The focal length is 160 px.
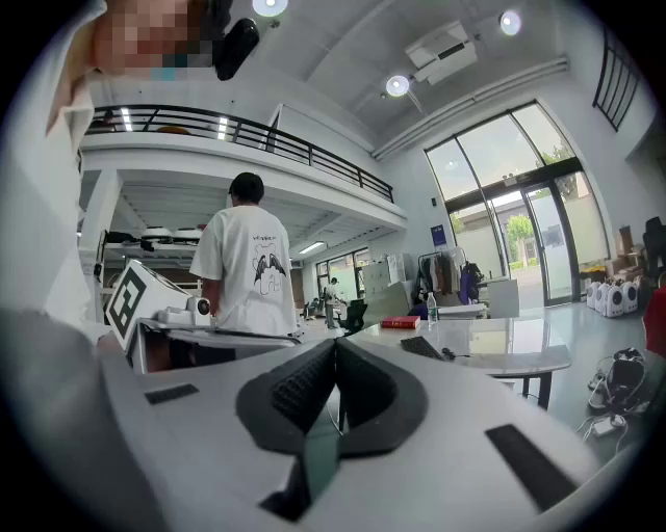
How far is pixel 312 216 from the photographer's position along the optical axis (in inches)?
131.63

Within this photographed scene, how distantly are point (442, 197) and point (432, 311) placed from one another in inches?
134.50

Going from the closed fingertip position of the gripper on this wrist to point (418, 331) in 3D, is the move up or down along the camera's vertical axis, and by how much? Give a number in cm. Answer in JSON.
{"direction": "down", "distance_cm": 39.1}

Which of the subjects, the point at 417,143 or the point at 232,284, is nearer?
the point at 232,284

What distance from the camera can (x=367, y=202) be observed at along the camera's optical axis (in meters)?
2.913

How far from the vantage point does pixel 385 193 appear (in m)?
3.924

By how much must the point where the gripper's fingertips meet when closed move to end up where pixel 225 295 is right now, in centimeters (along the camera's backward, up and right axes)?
(-49.7, -9.6, -47.7)

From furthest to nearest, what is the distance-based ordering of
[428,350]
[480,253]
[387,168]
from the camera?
[387,168]
[480,253]
[428,350]

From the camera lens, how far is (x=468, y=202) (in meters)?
2.799

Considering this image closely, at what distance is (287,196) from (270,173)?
0.392 meters

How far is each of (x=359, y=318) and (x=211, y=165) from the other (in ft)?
12.470

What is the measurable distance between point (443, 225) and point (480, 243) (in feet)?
2.935

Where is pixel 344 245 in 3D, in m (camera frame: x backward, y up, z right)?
(-5.582, 0.582, 0.355)

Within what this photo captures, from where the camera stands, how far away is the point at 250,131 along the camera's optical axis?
1.826 meters

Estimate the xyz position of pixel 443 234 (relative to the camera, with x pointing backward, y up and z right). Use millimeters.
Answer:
(-3073, 617, 2426)

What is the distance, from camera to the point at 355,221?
385.1cm

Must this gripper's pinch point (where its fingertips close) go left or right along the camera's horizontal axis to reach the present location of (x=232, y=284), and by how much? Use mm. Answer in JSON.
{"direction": "left", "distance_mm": 441}

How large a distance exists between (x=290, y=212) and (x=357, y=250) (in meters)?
3.008

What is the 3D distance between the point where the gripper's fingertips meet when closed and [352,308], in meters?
3.517

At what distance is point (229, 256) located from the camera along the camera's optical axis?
24.13 inches

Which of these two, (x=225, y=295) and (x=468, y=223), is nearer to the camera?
(x=225, y=295)

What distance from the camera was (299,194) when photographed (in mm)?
2012

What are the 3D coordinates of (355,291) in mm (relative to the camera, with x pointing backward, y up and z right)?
(-5476, -1050, 720)

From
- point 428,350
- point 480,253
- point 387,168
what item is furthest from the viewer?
point 387,168

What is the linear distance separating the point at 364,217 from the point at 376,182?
5.092 ft

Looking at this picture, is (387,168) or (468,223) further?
(387,168)

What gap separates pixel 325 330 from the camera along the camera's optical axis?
4.312 m
